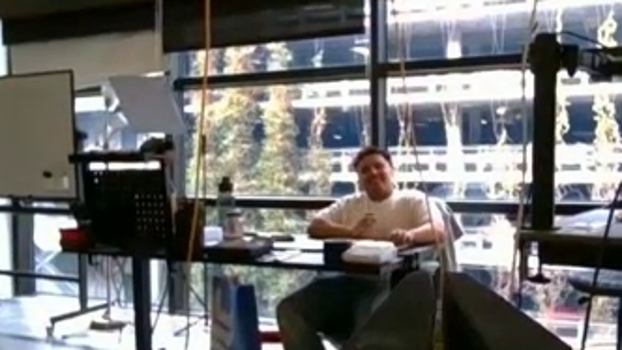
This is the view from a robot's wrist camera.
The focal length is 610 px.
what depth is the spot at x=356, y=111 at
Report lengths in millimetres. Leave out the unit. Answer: 3533
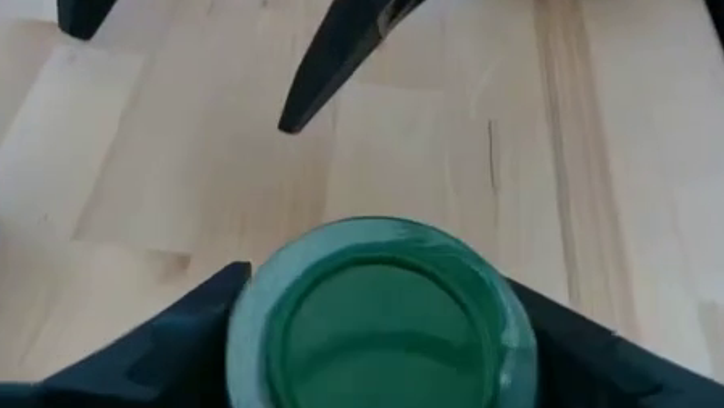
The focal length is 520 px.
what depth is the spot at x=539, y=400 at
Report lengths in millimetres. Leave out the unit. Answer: 75
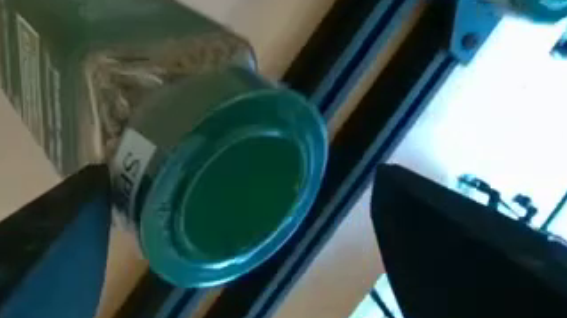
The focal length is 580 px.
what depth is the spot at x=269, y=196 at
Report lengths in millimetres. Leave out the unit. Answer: 119
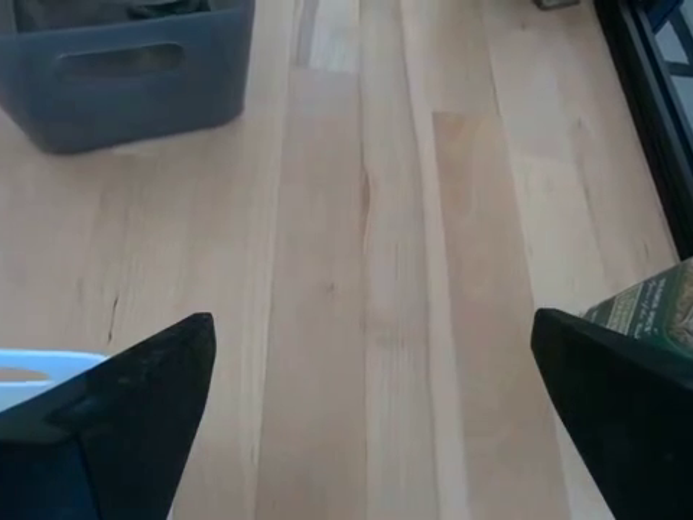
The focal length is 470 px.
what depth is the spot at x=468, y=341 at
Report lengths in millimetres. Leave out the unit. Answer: 243
